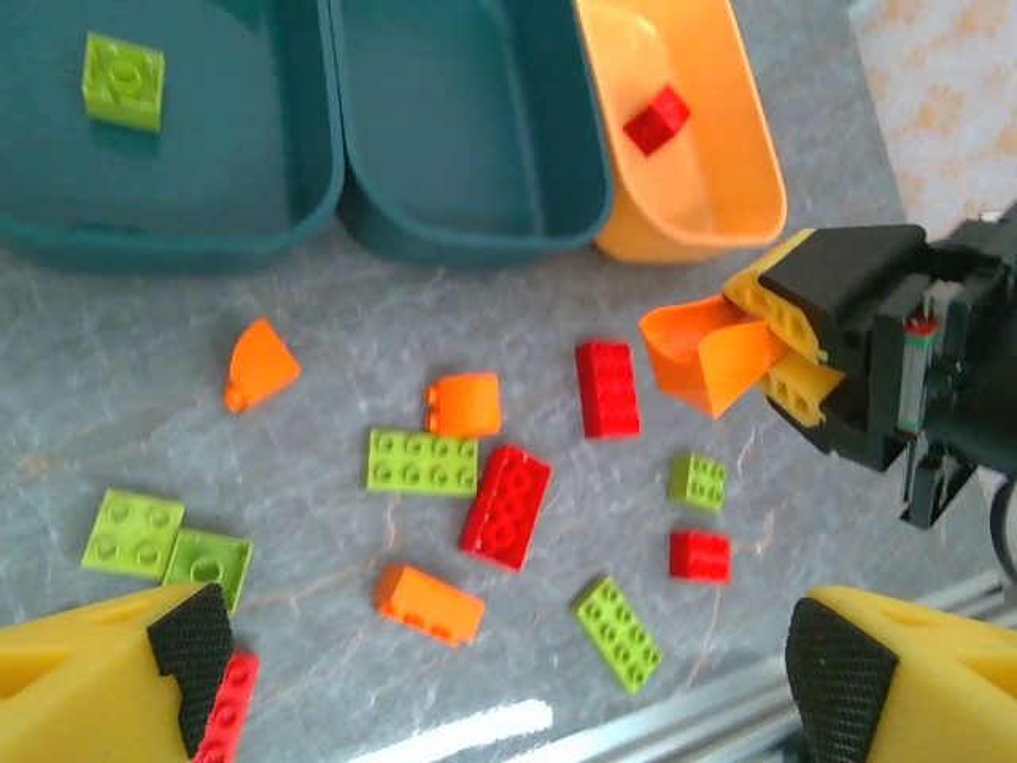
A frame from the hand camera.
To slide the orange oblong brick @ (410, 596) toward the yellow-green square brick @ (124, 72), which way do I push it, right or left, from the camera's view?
Left.
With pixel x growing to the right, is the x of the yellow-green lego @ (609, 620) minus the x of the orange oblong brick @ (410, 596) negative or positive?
Positive.
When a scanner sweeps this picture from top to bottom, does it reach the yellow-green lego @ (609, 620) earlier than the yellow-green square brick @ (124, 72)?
No.
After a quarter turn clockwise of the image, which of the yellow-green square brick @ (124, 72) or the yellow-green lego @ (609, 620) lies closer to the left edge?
The yellow-green lego.
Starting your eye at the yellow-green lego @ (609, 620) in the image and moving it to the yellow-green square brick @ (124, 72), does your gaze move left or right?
Left.
